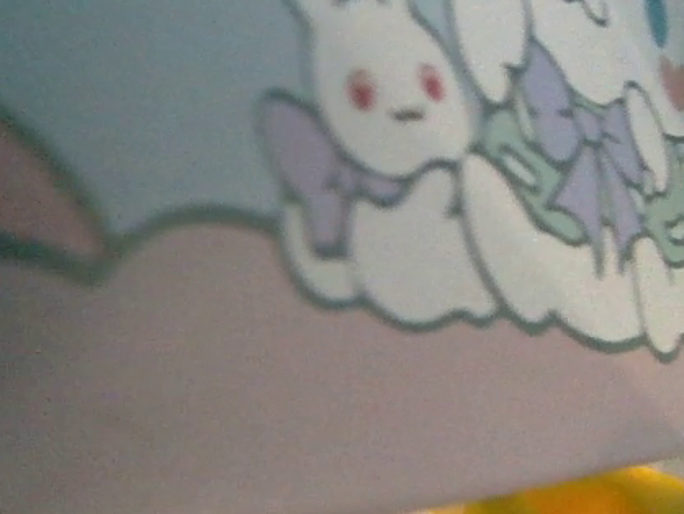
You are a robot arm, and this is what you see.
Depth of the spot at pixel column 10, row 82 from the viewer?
0.024m, roughly.
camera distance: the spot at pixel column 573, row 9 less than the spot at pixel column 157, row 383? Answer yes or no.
no
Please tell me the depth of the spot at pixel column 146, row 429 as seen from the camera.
Close to 0.026m.
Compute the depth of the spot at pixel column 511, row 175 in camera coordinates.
0.045m from the camera.
